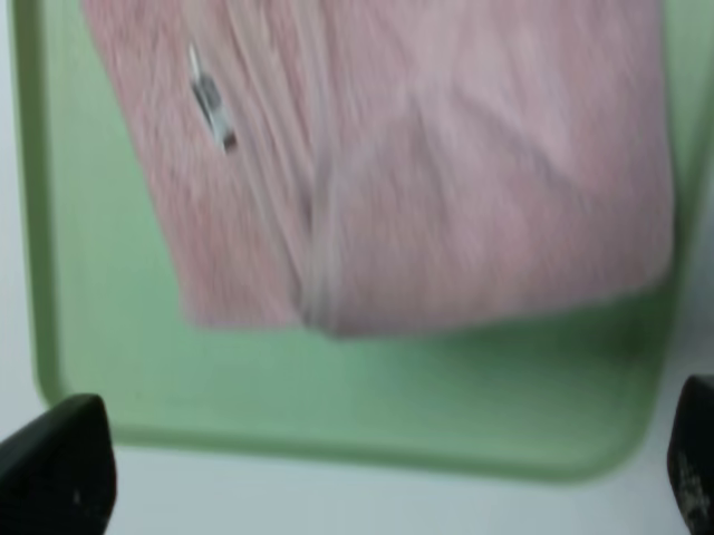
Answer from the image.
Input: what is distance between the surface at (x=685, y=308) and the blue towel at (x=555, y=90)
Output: not in the image
